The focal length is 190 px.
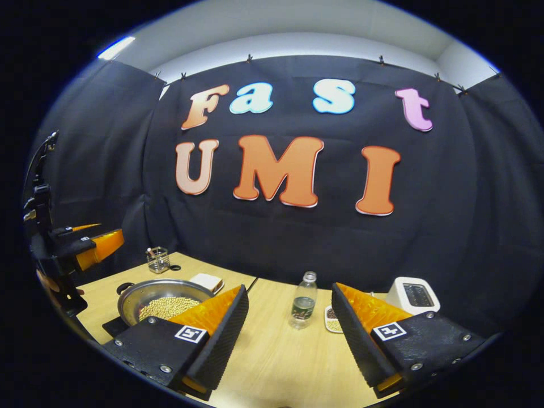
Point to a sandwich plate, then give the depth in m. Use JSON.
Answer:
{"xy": [208, 281], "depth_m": 0.550}

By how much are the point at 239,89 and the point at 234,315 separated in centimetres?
88.1

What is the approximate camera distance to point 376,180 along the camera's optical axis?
55.8 centimetres

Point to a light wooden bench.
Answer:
[286,351]

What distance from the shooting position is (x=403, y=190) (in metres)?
0.54

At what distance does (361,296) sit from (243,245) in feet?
2.23

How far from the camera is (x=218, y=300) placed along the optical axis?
113 mm

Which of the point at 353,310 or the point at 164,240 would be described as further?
the point at 164,240

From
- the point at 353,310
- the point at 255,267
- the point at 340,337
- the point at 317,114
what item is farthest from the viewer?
the point at 255,267

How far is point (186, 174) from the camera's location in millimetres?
774

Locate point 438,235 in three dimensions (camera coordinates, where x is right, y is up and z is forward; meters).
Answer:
(0.673, -0.142, 0.493)

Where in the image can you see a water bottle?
(304,309)

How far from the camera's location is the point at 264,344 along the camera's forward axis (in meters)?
0.33

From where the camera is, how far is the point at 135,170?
75.8 centimetres

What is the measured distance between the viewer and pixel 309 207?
0.65m

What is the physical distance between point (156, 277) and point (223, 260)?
1.097ft

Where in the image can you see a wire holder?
(157, 259)

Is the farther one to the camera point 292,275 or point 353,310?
point 292,275

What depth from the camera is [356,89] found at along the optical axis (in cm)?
52.9

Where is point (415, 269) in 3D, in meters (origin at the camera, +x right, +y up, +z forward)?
(0.601, -0.314, 0.541)

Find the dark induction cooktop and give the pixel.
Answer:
[113,327]

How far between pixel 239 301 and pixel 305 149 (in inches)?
23.57

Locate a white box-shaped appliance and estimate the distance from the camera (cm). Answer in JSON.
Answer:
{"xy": [414, 294], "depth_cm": 33.0}
